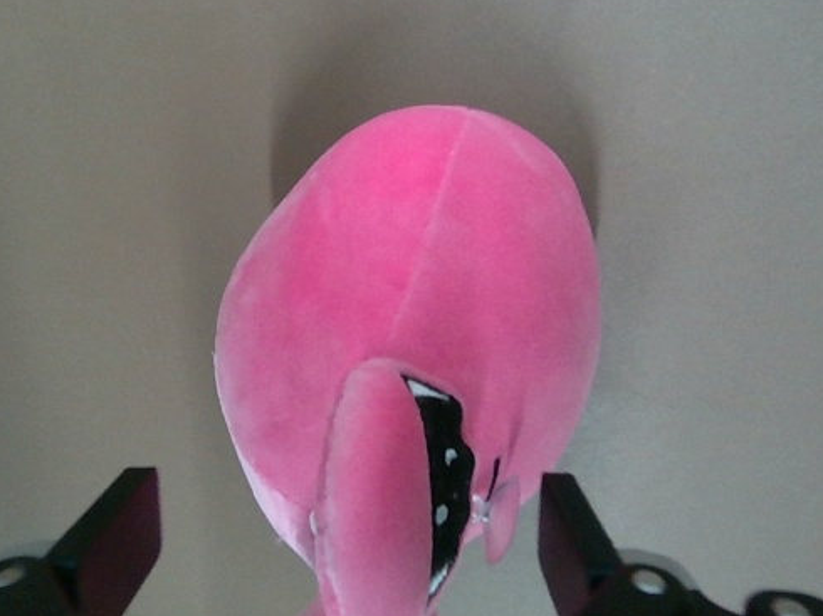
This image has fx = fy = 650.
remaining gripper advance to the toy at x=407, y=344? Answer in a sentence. The forward offset of the toy at x=407, y=344 from the gripper's fingertips along the gripper's axis is 1.7 cm.
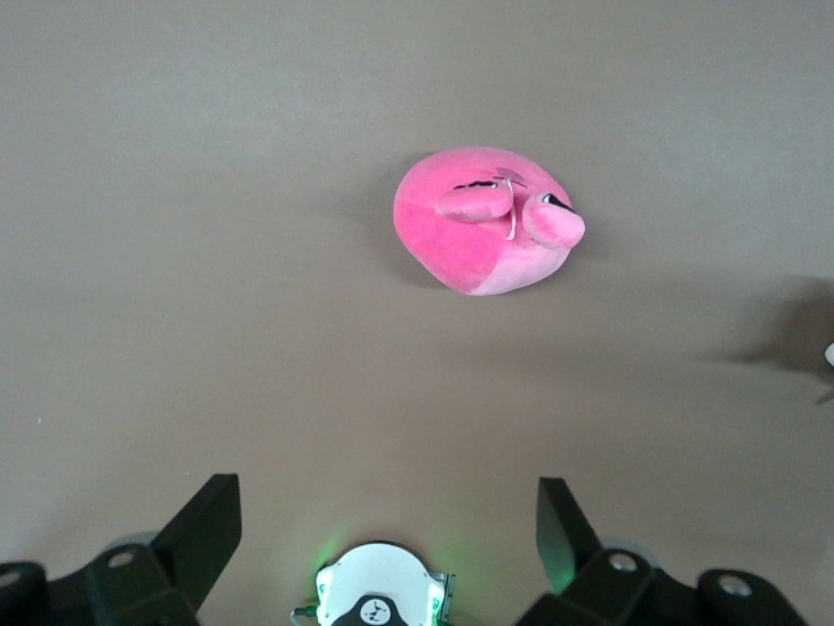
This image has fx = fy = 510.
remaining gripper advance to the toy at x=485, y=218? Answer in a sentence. The forward offset of the toy at x=485, y=218 from the gripper's fingertips along the gripper's axis is 26.7 cm.
